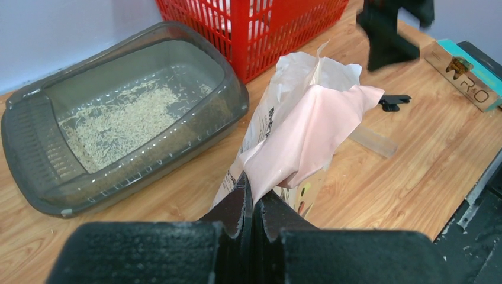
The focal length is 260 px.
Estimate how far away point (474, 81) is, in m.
0.546
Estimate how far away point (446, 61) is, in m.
0.589
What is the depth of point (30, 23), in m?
0.481
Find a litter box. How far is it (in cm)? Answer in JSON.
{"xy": [112, 121], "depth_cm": 47.3}
